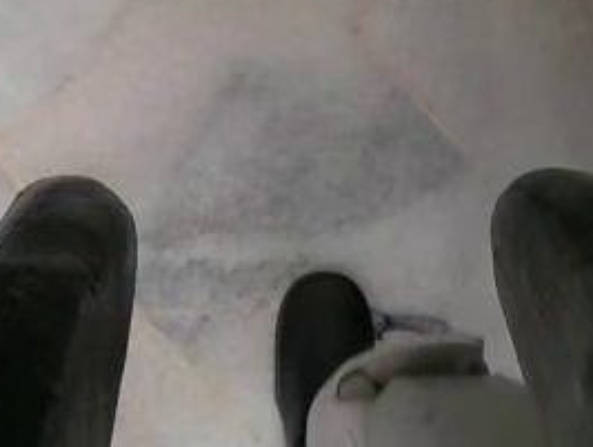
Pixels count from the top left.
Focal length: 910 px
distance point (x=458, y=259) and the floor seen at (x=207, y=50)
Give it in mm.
236 mm
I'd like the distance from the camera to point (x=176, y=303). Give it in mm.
653 mm
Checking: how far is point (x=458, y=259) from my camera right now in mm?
663 mm
